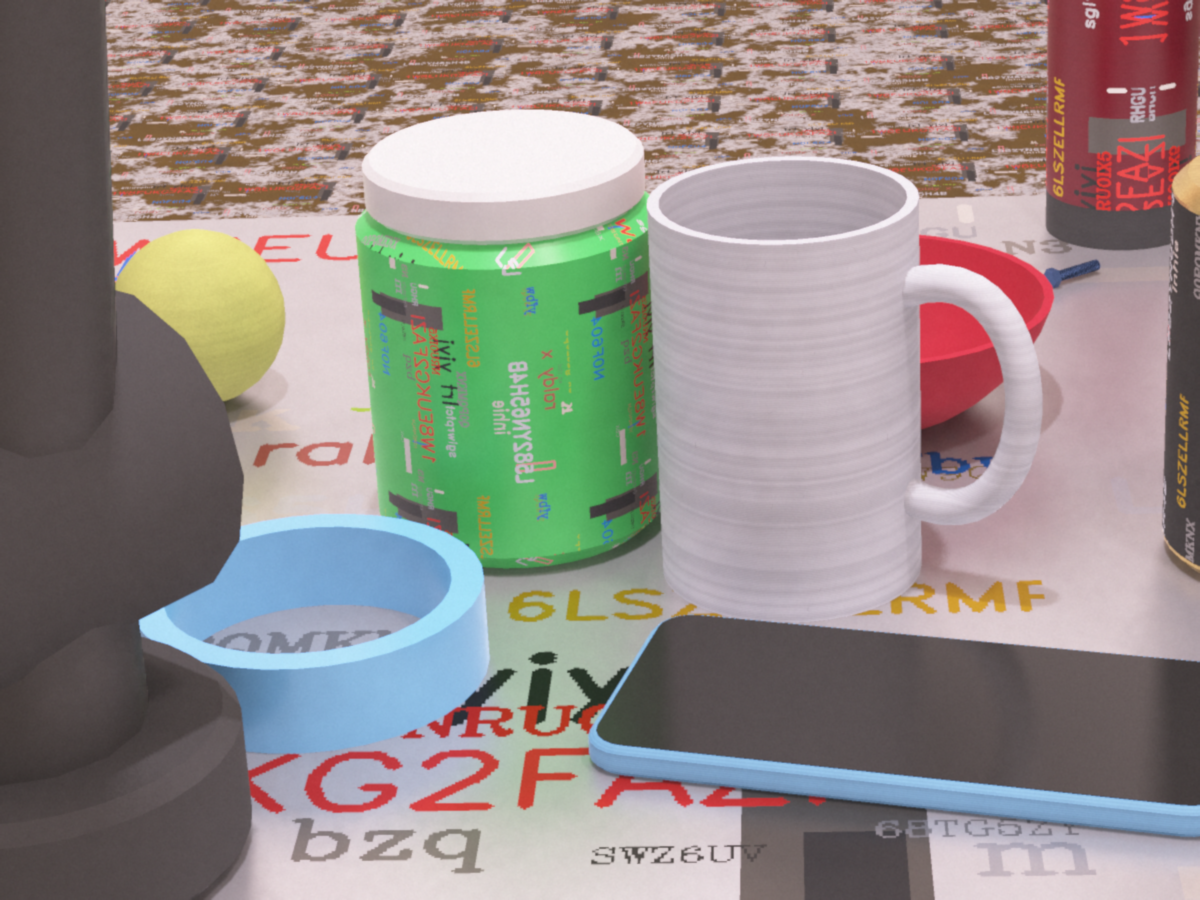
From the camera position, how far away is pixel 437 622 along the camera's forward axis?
76.8 centimetres

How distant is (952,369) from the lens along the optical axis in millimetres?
886

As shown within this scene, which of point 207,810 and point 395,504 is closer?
point 207,810

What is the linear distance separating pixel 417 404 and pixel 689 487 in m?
0.082

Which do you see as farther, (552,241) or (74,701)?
(552,241)

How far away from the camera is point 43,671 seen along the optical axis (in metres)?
0.670

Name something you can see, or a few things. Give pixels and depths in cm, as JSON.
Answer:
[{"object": "mug", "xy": [808, 387], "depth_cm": 78.4}]

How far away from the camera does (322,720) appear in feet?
2.475

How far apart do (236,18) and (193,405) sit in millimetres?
4058

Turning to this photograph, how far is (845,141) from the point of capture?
3.933 metres

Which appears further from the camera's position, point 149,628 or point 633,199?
point 633,199

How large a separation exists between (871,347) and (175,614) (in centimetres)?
19.9

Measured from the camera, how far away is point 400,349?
83.1 centimetres

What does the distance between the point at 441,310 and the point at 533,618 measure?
8.8 centimetres

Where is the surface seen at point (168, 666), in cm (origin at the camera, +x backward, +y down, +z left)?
(-72.9, 5.3, 10.5)

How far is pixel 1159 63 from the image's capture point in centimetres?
104.1

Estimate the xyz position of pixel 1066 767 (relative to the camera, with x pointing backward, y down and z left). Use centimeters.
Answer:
(-71.6, 7.6, -11.1)

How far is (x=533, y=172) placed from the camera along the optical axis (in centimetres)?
82.0
